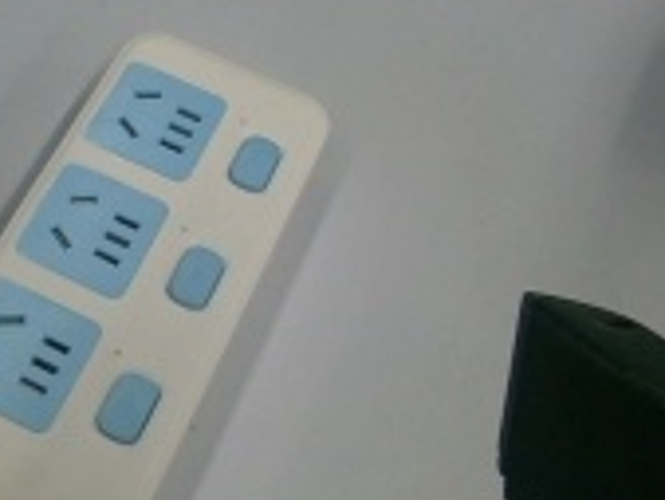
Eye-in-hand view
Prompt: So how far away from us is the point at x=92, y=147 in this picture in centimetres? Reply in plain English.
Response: Close to 24.7 cm.

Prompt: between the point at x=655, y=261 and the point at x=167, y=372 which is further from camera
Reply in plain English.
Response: The point at x=655, y=261 lies farther out.

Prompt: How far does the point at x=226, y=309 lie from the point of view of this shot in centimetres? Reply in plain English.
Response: It's about 23.5 cm away.

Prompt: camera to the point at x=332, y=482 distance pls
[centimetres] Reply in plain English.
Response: It's roughly 25.2 cm from the lens.

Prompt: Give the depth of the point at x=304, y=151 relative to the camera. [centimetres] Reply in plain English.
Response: Approximately 26.4 cm.

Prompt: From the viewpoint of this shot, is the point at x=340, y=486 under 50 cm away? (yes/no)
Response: Yes.

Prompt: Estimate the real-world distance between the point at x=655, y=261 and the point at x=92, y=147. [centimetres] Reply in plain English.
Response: Around 19.2 cm.

